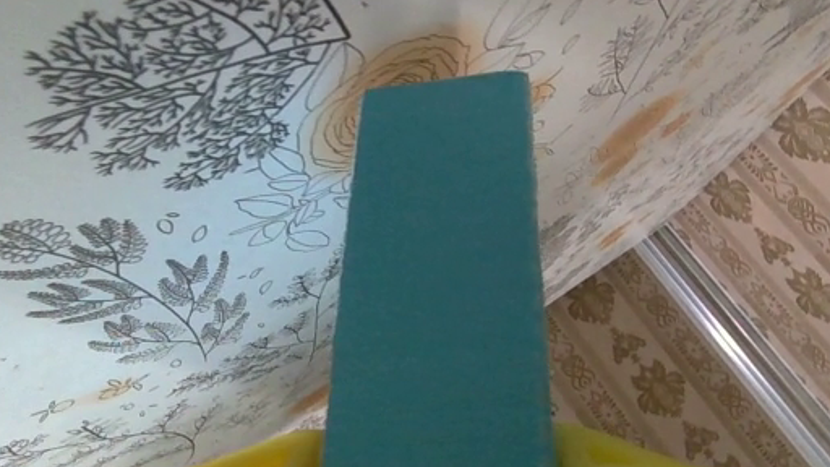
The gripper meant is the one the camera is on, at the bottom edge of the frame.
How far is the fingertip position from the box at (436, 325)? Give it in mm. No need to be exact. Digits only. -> 23
